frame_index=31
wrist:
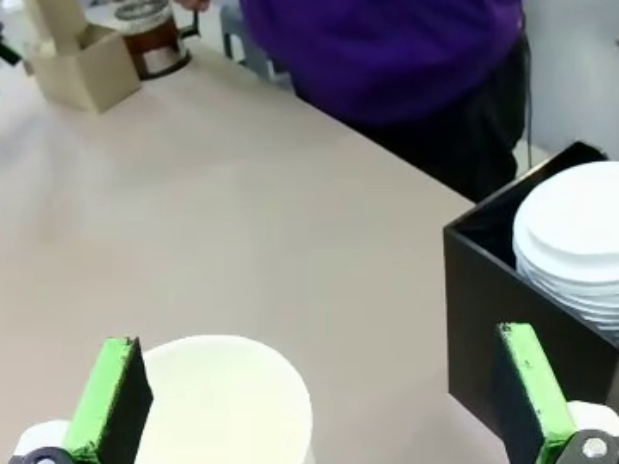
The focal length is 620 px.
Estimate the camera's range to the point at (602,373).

~24.4 centimeters.

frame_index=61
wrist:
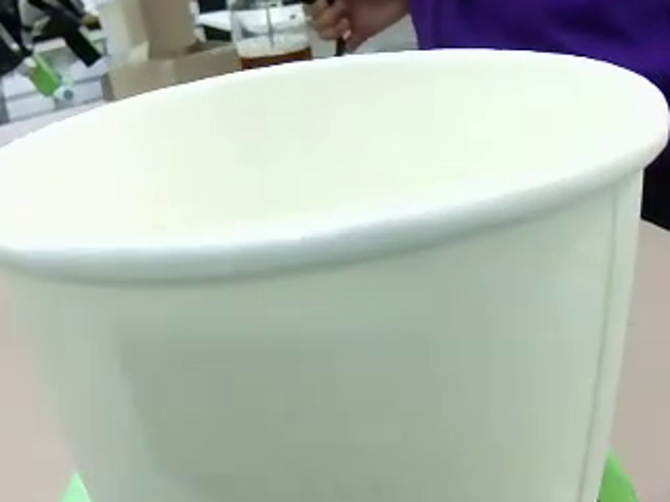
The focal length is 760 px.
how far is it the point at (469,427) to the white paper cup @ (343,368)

~1.5 centimeters.

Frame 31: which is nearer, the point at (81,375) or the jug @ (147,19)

The point at (81,375).

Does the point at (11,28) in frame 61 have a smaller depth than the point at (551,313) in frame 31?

No.

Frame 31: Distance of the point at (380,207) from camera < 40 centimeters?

No.

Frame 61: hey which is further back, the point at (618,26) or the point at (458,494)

The point at (618,26).

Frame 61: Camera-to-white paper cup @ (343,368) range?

~6.4 centimeters.

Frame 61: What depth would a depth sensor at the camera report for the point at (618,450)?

~26.6 centimeters.

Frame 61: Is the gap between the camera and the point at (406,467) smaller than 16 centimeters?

Yes.

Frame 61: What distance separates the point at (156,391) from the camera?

~6.7 centimeters.

